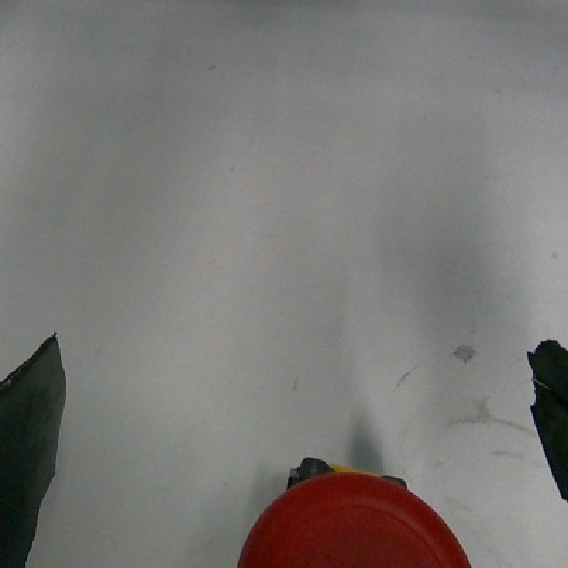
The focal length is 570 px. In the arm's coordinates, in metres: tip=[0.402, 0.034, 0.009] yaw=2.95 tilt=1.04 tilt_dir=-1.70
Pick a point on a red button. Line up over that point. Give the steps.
Red button: pixel (354, 529)
Going straight down, the gripper lands at: (303, 440)
Error right in the picture ≈ 0.008 m
Error up in the picture ≈ -0.025 m
Picture right, in the arm's axes = (cos(yaw), sin(yaw)) = (cos(2.95), sin(2.95)) = (-0.982, 0.190)
Picture up, in the arm's axes = (-sin(yaw), cos(yaw)) = (-0.190, -0.982)
Move = error right × picture right + error up × picture up = 0.008 × (-0.982, 0.190) + (-0.025) × (-0.190, -0.982) = (-0.003, 0.026) m
Goal = tip + move = (0.402, 0.034) + (-0.003, 0.026) = (0.399, 0.060) m
Distance to move = √((-0.003)² + 0.026²) = 0.026 m
Lined up to begin with (within 0.02 m)? 0.026 ≥ 0.02, so no
